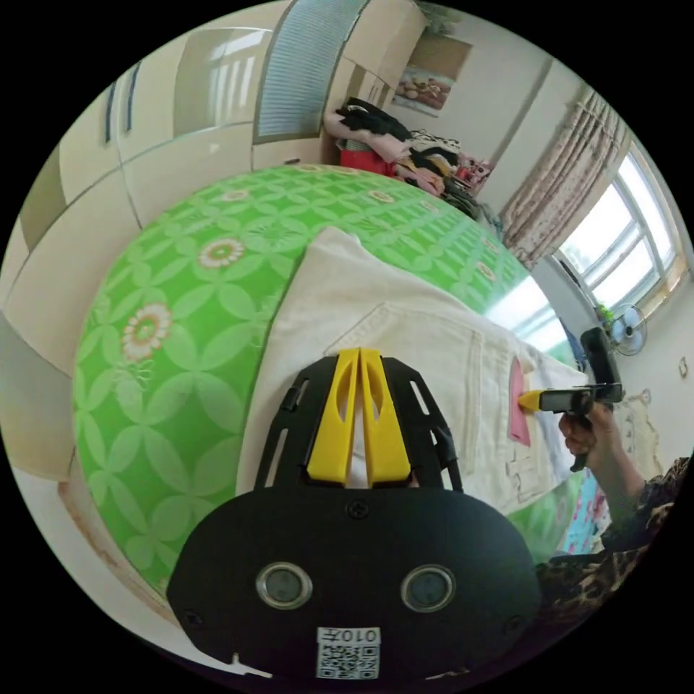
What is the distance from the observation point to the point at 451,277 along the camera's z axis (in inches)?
13.65

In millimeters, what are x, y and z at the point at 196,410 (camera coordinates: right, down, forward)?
(-137, 51, 148)

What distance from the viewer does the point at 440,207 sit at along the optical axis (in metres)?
0.570

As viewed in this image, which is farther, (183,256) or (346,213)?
(346,213)

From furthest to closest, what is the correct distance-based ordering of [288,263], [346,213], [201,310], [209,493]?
[346,213] > [288,263] > [201,310] > [209,493]

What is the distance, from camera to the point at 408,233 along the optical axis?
386 millimetres

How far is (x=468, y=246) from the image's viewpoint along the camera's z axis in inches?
17.99

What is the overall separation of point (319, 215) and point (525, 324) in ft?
1.676

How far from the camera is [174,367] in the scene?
0.157 meters

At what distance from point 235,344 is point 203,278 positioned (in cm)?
11.6

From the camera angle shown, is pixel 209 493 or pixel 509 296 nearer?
pixel 209 493

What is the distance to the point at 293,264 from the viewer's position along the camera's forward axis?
257 mm

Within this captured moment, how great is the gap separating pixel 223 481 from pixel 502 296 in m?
0.580

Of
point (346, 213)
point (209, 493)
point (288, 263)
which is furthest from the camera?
point (346, 213)

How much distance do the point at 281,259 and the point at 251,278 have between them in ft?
0.178

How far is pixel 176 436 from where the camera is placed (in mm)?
132

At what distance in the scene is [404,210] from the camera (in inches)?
17.75

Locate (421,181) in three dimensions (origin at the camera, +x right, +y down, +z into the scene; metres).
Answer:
(0.560, -1.349, 1.183)

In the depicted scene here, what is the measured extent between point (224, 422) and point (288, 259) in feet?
0.727

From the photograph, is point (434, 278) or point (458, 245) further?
point (458, 245)

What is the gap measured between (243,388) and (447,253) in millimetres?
466

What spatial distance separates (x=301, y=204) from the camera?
0.346 meters

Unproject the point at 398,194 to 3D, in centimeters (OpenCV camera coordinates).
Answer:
(15.7, -50.8, 51.8)
